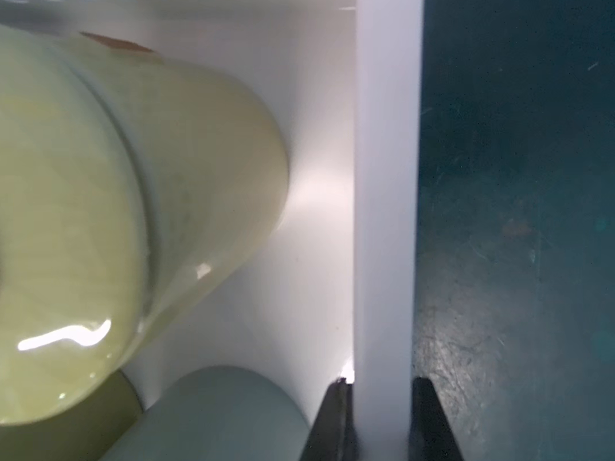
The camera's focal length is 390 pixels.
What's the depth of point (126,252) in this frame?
8.2 cm
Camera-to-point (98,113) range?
7.8 cm
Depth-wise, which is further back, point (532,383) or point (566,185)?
Point (532,383)
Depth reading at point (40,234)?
7.8 cm
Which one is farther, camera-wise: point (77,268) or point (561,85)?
Point (561,85)
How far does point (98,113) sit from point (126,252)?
2.6 cm
